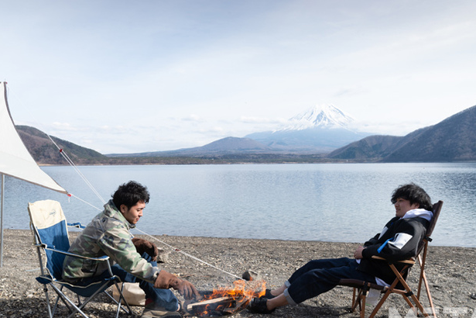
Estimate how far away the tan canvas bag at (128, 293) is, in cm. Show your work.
Opposite edges: (112, 294), (145, 294)
True size ~ 38.0 cm
Apparent size = 145 - 112 = 33 px
Focal length ~ 360 px
Depth = focal length * true size / apparent size = 360 * 38.0 / 33 = 414.5 cm
